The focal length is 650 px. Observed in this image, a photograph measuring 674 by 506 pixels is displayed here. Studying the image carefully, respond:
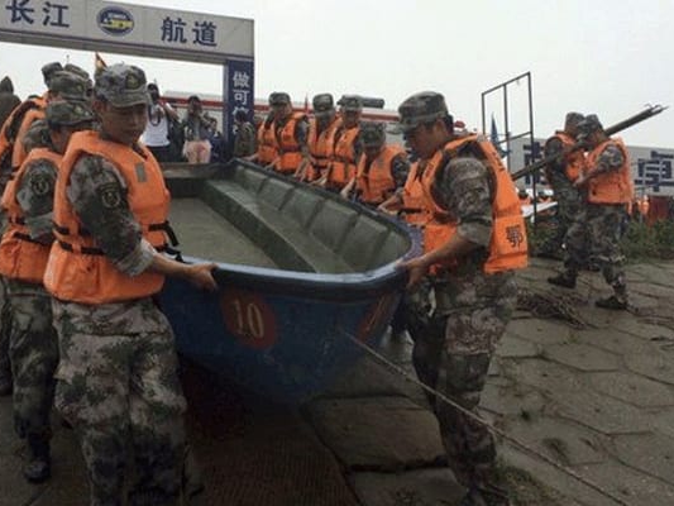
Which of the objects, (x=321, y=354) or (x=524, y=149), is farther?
(x=524, y=149)

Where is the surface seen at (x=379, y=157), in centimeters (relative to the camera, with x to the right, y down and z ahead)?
(38, -84, 569)

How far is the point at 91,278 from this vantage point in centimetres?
242

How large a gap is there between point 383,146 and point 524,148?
8022 mm

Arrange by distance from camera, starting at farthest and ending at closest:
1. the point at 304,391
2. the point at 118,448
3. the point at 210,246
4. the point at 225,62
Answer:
the point at 225,62, the point at 210,246, the point at 304,391, the point at 118,448

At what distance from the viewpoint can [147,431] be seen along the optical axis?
246cm

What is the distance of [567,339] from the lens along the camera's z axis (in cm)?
552

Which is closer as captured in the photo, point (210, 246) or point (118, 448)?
point (118, 448)

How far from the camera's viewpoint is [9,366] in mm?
3893

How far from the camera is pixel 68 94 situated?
3.25m

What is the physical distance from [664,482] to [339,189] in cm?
430

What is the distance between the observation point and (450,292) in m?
2.95

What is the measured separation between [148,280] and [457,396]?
144cm

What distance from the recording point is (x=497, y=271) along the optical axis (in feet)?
9.58

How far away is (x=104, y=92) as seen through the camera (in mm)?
2399

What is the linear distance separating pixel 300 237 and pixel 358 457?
2.21 meters

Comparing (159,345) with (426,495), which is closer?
(159,345)

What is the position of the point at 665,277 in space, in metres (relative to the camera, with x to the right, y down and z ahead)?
(4.15, 0.31, 8.08)

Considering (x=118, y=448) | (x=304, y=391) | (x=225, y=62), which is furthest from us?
(x=225, y=62)

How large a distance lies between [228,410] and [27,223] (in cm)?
160

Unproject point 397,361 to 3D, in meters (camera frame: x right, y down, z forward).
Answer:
(0.47, 0.83, 4.97)

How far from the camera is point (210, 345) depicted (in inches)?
127

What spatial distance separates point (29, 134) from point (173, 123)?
6.95 m
